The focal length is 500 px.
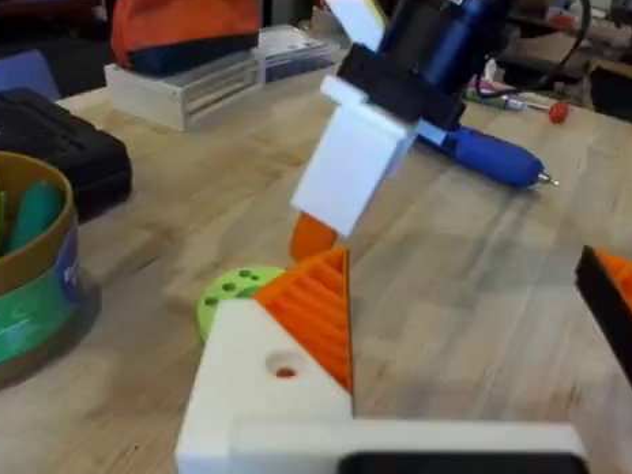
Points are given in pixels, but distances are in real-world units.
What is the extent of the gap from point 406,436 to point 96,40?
360.7 centimetres

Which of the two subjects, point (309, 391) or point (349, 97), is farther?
point (349, 97)

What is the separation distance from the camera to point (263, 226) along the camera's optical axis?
1.562 ft

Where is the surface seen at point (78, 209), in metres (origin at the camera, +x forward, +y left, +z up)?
(0.444, 0.205, 0.024)

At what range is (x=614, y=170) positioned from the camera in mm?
655

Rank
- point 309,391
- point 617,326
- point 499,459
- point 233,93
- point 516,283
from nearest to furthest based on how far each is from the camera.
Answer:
1. point 499,459
2. point 309,391
3. point 617,326
4. point 516,283
5. point 233,93

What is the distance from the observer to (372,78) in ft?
0.834

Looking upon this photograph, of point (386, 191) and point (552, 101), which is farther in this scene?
point (552, 101)

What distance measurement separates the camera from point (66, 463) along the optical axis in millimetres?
283

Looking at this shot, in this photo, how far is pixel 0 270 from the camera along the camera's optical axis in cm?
26.7

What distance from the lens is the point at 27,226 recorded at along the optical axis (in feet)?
1.016

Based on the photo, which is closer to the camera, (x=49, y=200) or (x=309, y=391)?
(x=309, y=391)

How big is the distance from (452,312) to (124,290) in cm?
26.2

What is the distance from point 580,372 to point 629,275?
10.16 inches

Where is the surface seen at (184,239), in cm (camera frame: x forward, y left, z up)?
(45.0, 11.6, -0.2)

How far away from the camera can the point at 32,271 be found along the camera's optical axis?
0.283 m

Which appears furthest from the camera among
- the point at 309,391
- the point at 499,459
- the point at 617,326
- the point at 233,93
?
the point at 233,93

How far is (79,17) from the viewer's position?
332.9cm

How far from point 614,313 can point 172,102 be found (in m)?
0.548

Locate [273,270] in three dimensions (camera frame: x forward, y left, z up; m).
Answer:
(0.398, 0.034, -0.027)

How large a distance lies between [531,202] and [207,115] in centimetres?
41.4

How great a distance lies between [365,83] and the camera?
0.258 meters

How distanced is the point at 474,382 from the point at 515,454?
0.946 ft
